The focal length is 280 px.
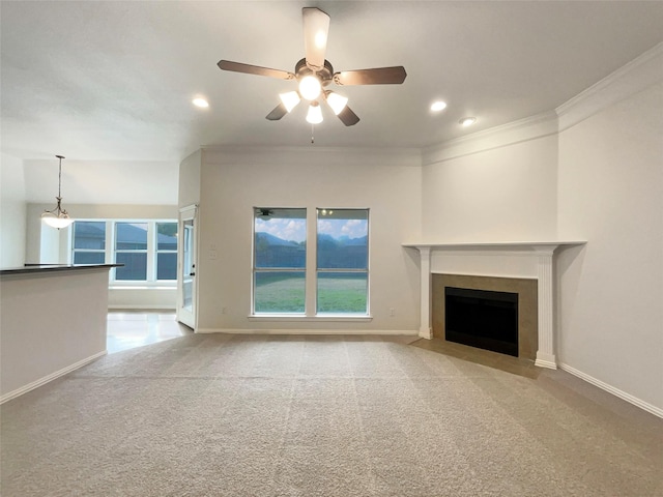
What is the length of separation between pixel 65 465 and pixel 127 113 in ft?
11.3

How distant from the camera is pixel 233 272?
14.4ft

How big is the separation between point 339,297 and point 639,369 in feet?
12.7

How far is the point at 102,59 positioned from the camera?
236cm

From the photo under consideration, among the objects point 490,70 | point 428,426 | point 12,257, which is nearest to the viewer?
point 428,426

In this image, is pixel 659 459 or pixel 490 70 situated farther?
pixel 490 70

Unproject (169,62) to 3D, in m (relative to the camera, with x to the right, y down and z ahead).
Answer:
(-1.40, -1.61, 2.39)

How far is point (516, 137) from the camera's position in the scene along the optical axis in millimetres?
3461

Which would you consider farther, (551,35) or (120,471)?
(551,35)

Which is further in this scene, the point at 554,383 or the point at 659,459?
the point at 554,383

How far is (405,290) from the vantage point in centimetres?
436

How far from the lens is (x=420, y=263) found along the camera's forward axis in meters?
4.36

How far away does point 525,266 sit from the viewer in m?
3.38

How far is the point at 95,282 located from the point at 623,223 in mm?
5637

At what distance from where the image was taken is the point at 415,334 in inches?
170

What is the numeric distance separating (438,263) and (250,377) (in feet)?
9.81

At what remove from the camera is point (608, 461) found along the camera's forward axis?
1.71 m

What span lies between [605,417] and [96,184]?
8.54 metres

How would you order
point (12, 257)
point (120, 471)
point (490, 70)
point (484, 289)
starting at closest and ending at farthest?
point (120, 471), point (490, 70), point (484, 289), point (12, 257)

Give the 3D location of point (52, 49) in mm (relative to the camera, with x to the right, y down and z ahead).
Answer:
(-2273, -1623, 2250)

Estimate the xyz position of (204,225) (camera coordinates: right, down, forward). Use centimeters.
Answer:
(-202, -37, 439)

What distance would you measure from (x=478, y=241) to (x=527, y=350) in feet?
4.77

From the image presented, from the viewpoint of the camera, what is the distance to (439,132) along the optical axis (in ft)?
12.3
